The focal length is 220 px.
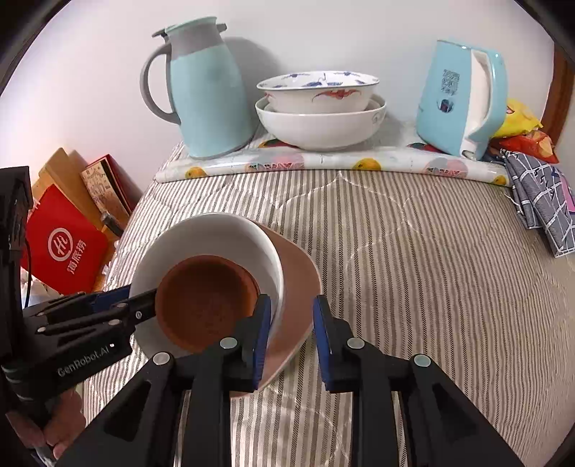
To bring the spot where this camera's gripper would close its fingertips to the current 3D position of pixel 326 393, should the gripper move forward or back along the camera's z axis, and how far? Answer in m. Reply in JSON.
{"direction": "forward", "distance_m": 0.021}

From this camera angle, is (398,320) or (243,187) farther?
(243,187)

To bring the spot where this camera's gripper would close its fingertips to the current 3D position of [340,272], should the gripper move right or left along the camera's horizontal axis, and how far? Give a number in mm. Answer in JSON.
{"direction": "right", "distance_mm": 46}

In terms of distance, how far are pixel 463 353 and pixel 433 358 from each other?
3.7 cm

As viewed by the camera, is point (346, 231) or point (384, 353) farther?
point (346, 231)

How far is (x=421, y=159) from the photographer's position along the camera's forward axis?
0.820ft

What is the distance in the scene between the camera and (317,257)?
0.719 feet

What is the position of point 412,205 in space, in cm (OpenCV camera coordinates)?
(14.8, -4.8, 24.1)

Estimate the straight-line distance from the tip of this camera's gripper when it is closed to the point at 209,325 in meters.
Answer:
0.059

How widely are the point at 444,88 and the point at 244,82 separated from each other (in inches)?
13.97

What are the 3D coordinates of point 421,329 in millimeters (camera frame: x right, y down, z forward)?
(118, 78, 166)

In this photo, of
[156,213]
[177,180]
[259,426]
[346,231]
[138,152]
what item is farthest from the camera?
[138,152]

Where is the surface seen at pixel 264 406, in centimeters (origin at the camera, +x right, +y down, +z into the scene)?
(-2.3, 13.6, 14.8)

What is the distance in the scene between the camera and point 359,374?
62mm

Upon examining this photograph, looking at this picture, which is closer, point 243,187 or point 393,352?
point 393,352

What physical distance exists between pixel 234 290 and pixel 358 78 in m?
0.369

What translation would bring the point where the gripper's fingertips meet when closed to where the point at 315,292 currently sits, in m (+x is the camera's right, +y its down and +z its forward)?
(0.016, -0.003, 0.025)

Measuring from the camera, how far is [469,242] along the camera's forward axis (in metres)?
0.204

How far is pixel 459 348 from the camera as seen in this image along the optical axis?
0.148 m

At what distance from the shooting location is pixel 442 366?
5.62 inches

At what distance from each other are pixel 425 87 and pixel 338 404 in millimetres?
457

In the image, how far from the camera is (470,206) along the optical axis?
0.757 feet

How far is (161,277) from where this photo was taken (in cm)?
15.4

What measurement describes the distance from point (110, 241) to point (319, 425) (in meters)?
0.692

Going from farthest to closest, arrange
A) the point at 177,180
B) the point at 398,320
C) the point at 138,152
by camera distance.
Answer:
the point at 138,152 > the point at 177,180 > the point at 398,320

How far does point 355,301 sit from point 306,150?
21.2cm

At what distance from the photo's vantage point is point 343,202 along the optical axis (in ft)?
0.832
